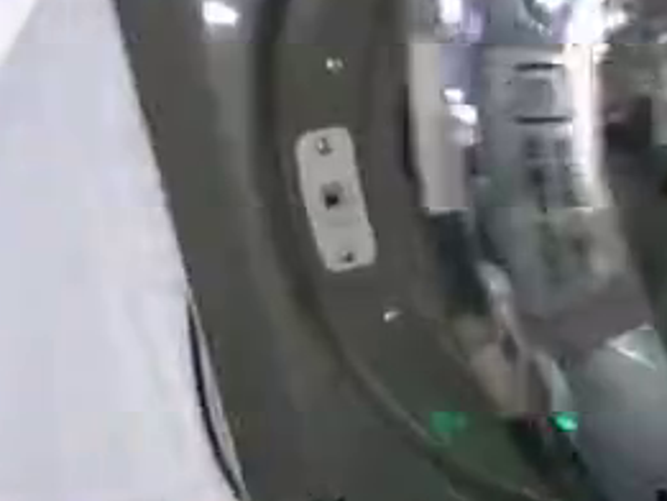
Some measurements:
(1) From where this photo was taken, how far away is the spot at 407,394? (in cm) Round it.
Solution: around 55 centimeters
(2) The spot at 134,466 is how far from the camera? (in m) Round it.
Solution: around 1.27 meters
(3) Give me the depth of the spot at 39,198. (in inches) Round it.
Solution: around 49 inches
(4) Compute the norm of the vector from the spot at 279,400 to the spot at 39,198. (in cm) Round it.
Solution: around 81 centimeters
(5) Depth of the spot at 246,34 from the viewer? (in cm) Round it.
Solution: around 51 centimeters
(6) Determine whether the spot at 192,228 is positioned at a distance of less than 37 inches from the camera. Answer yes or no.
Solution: yes
